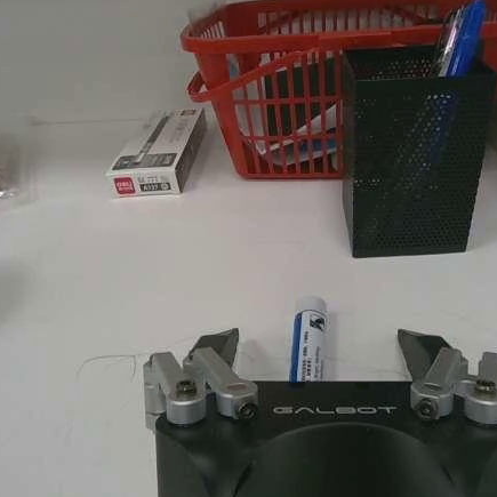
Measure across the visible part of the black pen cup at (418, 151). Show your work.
True size ≈ 12.9 cm
Opposite edges: (416, 253), (422, 45)
Size in pixels = √((422 - 416)² + (253 - 45)²) = 208 px
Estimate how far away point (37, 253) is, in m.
0.308
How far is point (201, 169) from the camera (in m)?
0.397
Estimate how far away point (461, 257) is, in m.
0.275
